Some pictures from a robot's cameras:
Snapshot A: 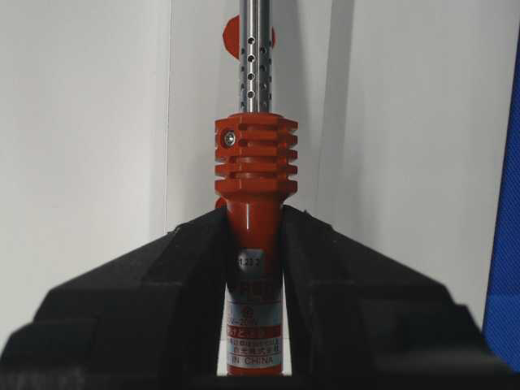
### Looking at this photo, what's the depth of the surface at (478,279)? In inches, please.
Relative to the camera, the surface at (478,279) sits at a depth of 9 inches.

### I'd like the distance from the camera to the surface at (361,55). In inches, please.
Relative to the camera, the surface at (361,55) sits at a depth of 8 inches.

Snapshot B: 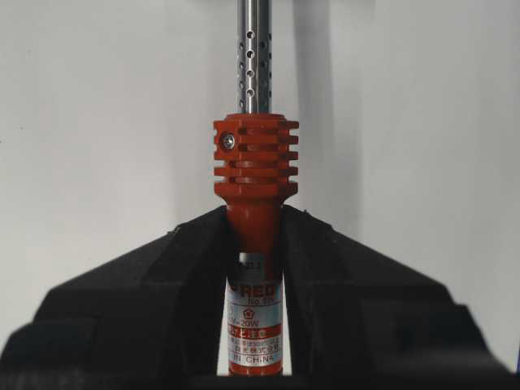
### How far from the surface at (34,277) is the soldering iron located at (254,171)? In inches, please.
The direct distance between the soldering iron located at (254,171) and the surface at (34,277) works out to 4 inches.

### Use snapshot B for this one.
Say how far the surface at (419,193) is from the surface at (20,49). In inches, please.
The Euclidean distance from the surface at (419,193) to the surface at (20,49) measures 6 inches.

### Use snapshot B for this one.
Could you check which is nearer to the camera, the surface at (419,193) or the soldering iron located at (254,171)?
Checking the surface at (419,193) against the soldering iron located at (254,171), the one with less depth is the soldering iron located at (254,171).

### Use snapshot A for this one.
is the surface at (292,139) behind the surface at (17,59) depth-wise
no

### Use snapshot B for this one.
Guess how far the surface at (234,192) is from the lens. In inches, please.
The depth of the surface at (234,192) is 6 inches.

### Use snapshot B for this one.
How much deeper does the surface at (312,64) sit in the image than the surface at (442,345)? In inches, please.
Relative to the surface at (442,345), the surface at (312,64) is further back by 5 inches.

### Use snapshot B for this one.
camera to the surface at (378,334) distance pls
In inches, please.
The estimated depth of the surface at (378,334) from the camera is 3 inches.

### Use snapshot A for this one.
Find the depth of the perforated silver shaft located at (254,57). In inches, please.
The z-distance from the camera to the perforated silver shaft located at (254,57) is 6 inches.

